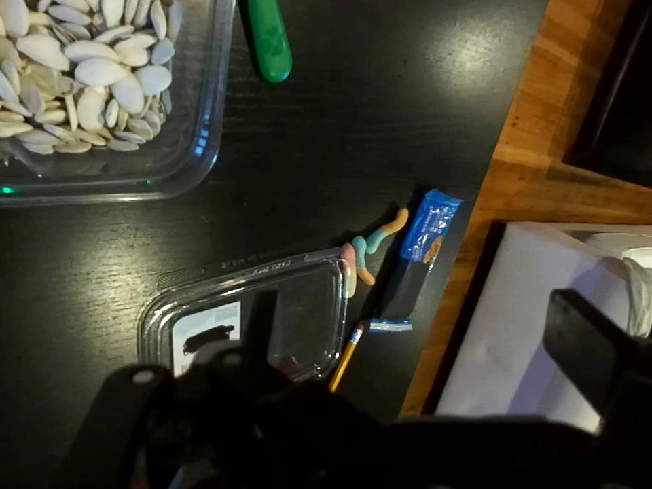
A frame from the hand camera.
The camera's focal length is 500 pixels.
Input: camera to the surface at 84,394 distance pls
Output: 31.4 cm or so.
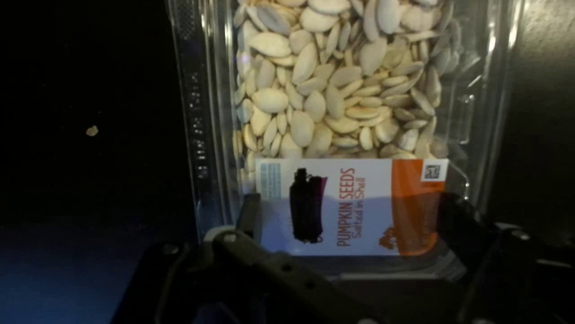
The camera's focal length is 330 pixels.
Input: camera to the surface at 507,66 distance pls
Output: 20.3 cm or so.
